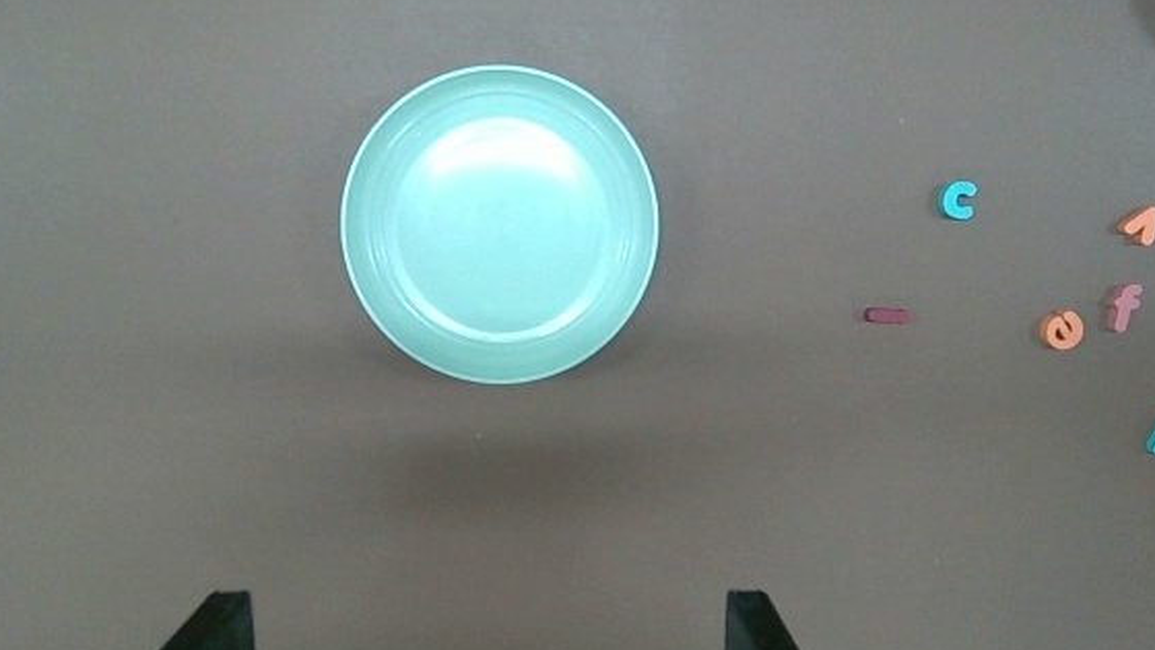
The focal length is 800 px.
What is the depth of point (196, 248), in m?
0.519
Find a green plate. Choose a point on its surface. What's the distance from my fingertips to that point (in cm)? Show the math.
Where the fingertips would meet: pixel (492, 608), depth ≈ 16.4 cm
Green plate: pixel (502, 225), depth ≈ 51.7 cm
Ahead = object depth - fingertip depth = 51.7 - 16.4 = 35.3 cm
Right of the fingertips ≈ -1.6 cm
Down from the fingertips ≈ -11.4 cm
Total distance = sqrt(ahead^2 + right^2 + down^2) = sqrt(35.3^2 + (-1.6)^2 + (-11.4)^2) = 37.1 cm
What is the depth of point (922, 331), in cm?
54.1
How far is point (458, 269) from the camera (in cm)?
52.0
